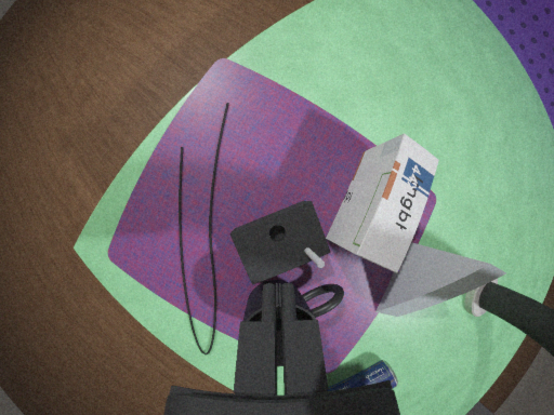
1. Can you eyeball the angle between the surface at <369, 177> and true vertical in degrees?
around 0 degrees
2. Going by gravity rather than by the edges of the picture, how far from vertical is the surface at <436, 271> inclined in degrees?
around 0 degrees
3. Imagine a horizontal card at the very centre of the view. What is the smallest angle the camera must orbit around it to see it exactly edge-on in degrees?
around 85 degrees
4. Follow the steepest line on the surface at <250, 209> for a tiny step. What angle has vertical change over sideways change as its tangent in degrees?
around 0 degrees
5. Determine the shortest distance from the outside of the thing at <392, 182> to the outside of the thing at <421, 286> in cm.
around 6.2 cm
